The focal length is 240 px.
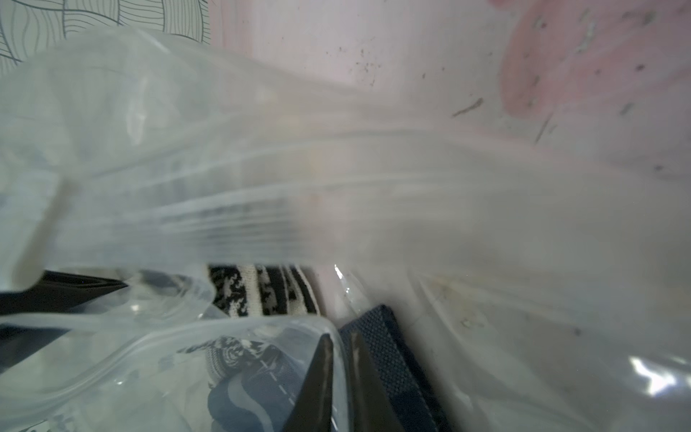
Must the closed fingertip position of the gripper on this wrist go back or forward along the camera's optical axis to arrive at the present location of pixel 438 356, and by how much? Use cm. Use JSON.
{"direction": "forward", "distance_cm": 3.0}

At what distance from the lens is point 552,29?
3.04 inches

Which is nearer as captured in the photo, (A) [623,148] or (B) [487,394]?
(A) [623,148]

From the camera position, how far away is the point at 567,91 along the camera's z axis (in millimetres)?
76

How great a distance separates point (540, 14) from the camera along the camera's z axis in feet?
0.260

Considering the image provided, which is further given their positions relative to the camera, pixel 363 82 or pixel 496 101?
pixel 363 82

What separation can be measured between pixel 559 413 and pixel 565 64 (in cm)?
11.3

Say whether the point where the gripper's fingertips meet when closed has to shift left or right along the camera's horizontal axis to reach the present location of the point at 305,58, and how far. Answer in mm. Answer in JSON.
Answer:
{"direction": "left", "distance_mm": 27}

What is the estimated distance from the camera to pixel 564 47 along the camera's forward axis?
76 mm

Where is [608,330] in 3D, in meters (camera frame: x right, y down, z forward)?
(0.084, 0.035, 0.076)

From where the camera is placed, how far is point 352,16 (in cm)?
14.1

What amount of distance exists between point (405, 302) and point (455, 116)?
94 millimetres

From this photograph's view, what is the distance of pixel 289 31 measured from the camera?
0.198m

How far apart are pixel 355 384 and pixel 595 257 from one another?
0.271 ft

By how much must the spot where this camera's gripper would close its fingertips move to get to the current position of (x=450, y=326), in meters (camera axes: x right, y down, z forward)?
(0.053, 0.002, 0.022)

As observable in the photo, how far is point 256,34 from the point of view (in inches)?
9.94

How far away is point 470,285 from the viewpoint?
0.107 m

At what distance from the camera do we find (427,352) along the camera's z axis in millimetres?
130

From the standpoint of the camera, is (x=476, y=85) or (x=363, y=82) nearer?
(x=476, y=85)

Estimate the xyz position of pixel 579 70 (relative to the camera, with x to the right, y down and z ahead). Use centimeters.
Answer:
(7.3, -4.0, 7.4)

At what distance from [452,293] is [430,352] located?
37mm

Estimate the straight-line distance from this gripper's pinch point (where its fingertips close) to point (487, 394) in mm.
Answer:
71

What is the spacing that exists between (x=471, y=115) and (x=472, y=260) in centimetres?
5.7

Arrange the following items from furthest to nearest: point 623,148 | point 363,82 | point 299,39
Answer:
point 299,39 > point 363,82 > point 623,148

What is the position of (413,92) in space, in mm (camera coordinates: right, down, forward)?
(35, -54, 118)

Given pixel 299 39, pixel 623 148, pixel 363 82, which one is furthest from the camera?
pixel 299 39
